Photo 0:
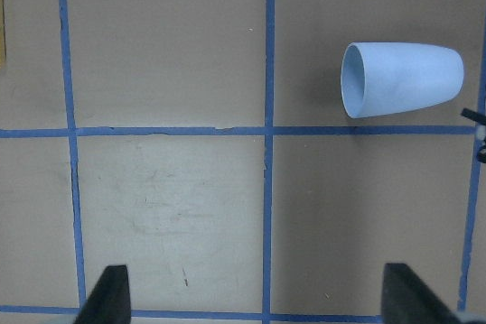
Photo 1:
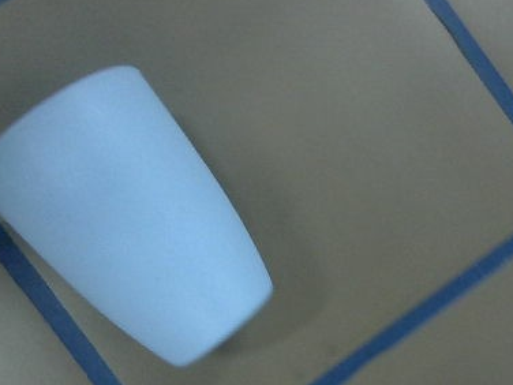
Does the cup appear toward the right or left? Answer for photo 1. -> Left
